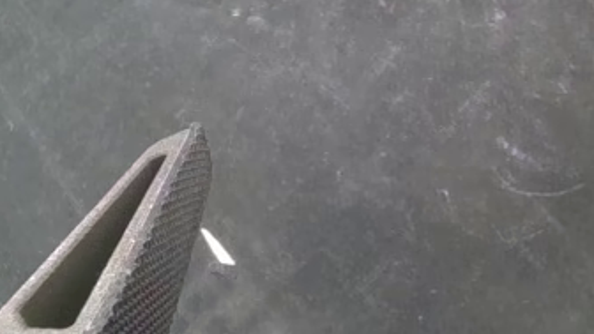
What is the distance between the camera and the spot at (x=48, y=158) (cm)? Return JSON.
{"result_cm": 30.7}
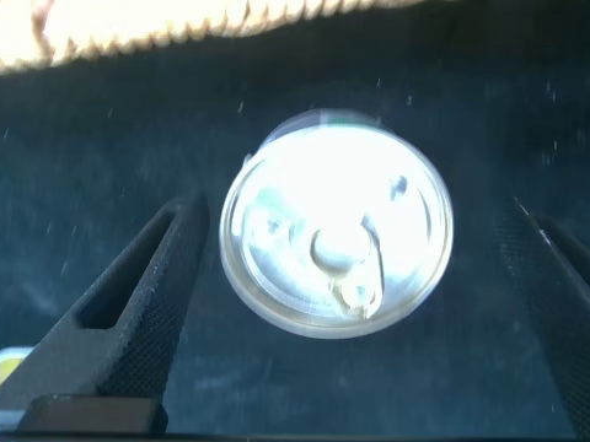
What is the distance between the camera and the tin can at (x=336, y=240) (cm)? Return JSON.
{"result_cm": 10.2}
